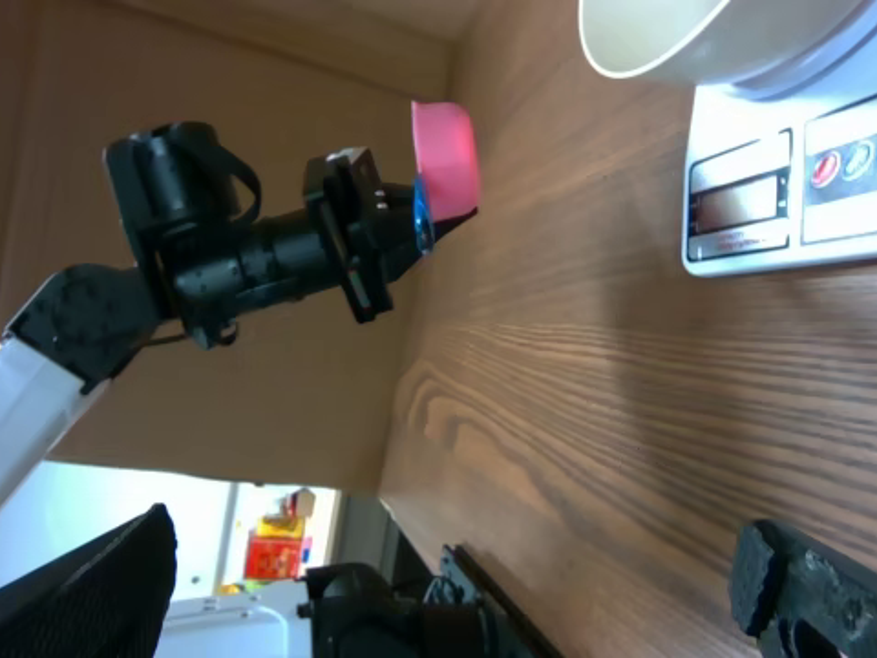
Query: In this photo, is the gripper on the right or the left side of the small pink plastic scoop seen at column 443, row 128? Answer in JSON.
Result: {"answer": "right"}
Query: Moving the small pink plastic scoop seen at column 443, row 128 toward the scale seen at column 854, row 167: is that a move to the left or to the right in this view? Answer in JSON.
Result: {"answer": "right"}
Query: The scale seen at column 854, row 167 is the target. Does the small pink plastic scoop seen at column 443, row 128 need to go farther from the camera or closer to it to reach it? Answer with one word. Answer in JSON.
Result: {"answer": "closer"}
